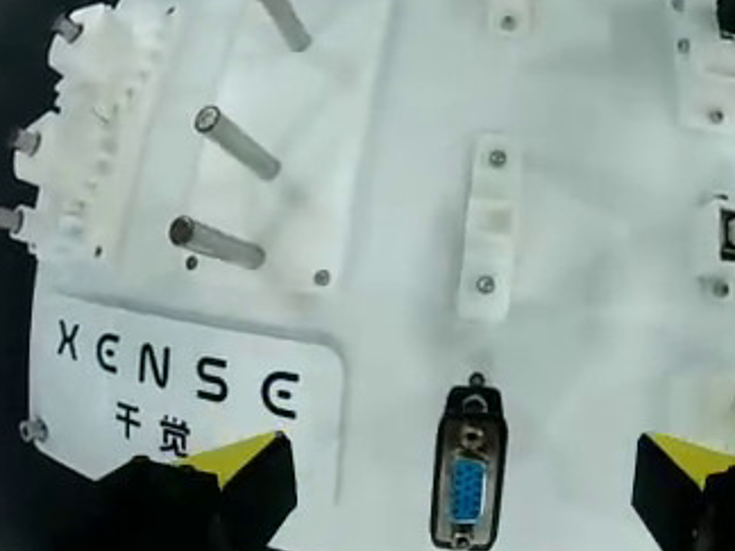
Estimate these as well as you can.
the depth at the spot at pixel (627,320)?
I'd say 0.132m.
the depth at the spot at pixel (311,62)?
I'd say 0.164m.
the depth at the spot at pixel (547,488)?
I'd say 0.132m.
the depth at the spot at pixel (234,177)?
I'd say 0.165m.
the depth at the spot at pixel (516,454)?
I'd say 0.136m.
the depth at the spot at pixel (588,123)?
I'd say 0.142m.
